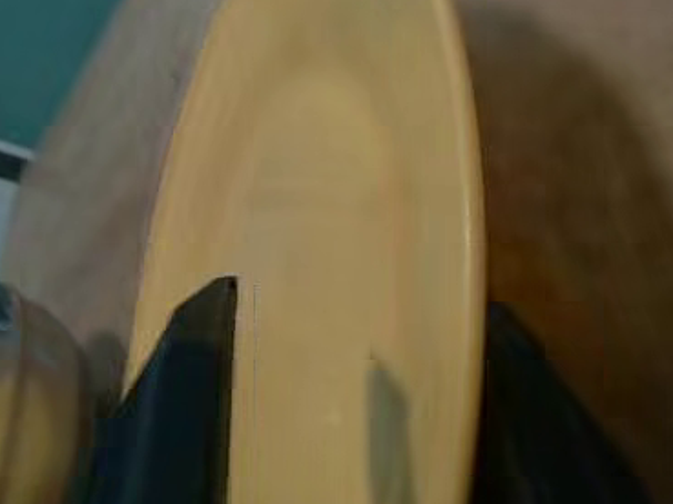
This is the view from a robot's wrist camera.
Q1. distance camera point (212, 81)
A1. 0.236 m

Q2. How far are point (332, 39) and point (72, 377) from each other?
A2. 0.170 m

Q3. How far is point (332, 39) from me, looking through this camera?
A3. 0.173 m

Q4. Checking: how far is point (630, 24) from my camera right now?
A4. 0.126 m

